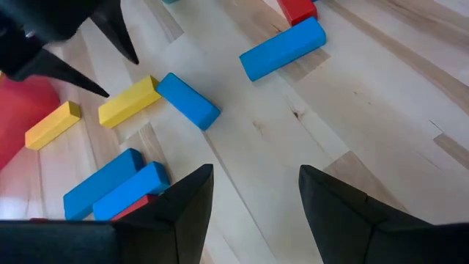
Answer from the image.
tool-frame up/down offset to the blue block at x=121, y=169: 0.054m down.
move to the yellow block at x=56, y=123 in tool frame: 0.234m to the left, 0.031m down and 0.180m forward.
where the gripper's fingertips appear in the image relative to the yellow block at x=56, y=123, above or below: Below.
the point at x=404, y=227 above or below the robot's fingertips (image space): Below.
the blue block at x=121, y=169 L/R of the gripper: Left.
